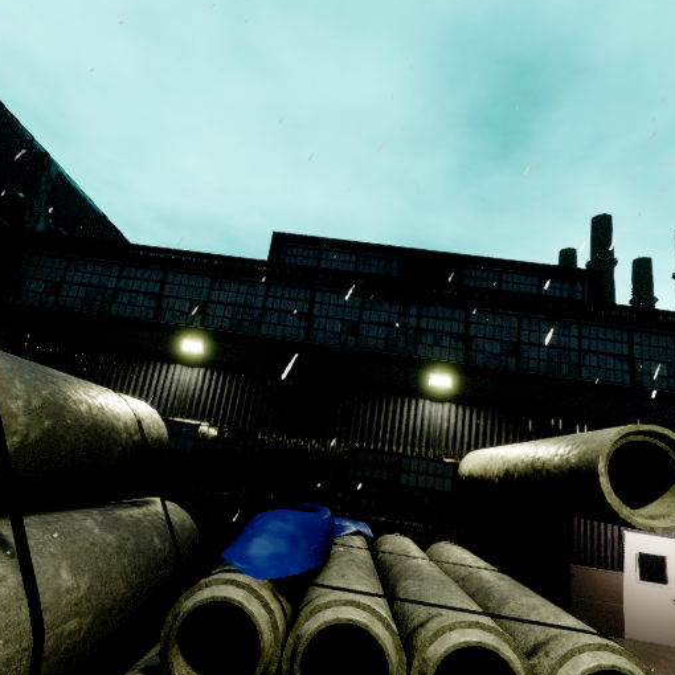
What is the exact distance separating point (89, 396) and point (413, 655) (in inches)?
201

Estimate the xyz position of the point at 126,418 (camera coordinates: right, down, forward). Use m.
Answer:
(-3.34, 1.29, 6.56)

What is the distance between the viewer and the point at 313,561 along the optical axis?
14.8 feet

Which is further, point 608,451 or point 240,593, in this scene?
point 608,451

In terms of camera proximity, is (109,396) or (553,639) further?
(109,396)

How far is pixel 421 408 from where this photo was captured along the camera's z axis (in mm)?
9766

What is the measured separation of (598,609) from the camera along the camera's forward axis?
1019cm

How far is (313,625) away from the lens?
3.48m

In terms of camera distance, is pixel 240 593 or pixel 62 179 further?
pixel 62 179

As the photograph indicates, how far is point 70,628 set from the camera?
3702 millimetres

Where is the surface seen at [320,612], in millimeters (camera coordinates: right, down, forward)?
(-147, 2421, 3580)

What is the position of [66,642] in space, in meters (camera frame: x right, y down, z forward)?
(-2.46, 2.78, 3.64)

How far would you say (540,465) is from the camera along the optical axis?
5.55 metres

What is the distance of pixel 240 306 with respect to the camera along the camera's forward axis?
423 inches

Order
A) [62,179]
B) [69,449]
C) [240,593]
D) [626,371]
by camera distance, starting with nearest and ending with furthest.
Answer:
[240,593] < [69,449] < [626,371] < [62,179]

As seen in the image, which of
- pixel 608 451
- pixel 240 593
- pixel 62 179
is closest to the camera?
pixel 240 593

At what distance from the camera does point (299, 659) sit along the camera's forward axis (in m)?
3.38

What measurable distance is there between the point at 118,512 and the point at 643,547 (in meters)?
12.3

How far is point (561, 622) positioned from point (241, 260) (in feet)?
31.2

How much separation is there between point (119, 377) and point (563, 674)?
992cm

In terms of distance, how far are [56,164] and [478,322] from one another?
21233mm

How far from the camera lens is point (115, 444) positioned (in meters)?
6.07

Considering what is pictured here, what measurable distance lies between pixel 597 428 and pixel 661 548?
421 centimetres
